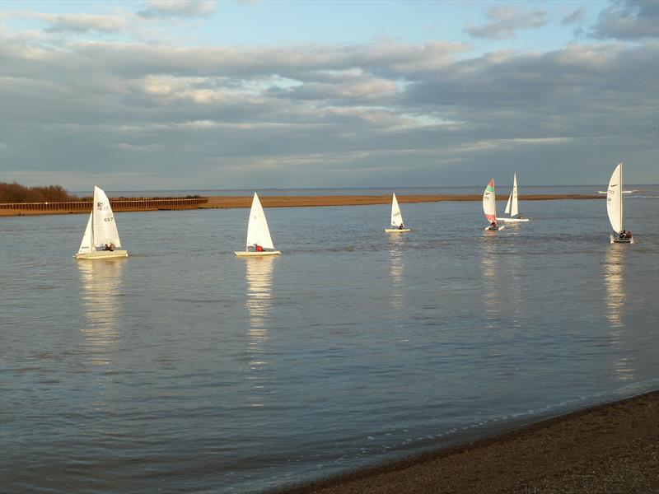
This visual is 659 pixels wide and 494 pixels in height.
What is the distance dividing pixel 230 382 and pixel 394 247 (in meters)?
40.4

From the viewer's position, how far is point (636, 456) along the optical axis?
10906 mm

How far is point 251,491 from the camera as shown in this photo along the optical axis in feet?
37.0

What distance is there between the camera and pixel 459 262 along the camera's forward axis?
45.8 meters

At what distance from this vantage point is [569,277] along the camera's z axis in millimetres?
37250

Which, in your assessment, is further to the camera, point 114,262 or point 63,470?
point 114,262

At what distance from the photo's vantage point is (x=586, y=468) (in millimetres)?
10484

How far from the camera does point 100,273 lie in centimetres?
4272

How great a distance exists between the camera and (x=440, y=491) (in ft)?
33.1

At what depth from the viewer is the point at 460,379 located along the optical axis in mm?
17297

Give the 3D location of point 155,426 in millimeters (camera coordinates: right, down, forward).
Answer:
(-3266, 3374, 14406)

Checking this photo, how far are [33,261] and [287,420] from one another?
39786 mm

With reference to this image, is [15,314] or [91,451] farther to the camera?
[15,314]

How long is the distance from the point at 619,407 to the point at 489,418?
2.38 meters

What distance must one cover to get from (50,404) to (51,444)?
260cm

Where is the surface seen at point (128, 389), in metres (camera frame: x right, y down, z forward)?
(-4.49, 3.18, 17.19)

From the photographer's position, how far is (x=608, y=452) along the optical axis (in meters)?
11.3

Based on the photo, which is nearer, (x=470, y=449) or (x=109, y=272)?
(x=470, y=449)

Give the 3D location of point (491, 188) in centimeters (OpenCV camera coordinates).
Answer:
(1576, -565, 7481)

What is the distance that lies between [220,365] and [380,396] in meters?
5.06

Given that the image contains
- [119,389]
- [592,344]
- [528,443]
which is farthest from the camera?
[592,344]

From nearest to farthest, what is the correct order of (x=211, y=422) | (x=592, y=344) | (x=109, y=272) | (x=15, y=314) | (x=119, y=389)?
(x=211, y=422) < (x=119, y=389) < (x=592, y=344) < (x=15, y=314) < (x=109, y=272)

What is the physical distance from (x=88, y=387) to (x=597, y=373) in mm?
11605
